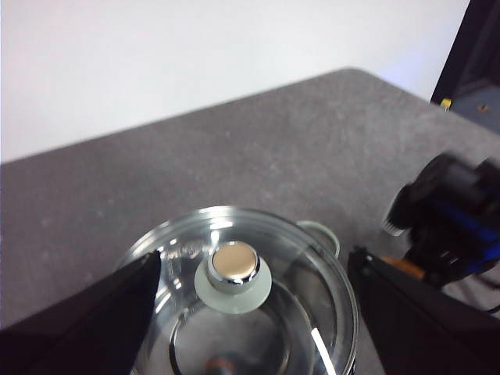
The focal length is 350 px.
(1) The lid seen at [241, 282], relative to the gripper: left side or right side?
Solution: left
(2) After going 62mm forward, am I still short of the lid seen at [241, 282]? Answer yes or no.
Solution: yes
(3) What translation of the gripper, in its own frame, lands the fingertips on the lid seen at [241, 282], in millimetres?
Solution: 12mm to the left; 107mm down; 137mm forward
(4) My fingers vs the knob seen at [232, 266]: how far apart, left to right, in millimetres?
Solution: 20mm to the left
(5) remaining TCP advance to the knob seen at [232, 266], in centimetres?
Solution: 15.0cm
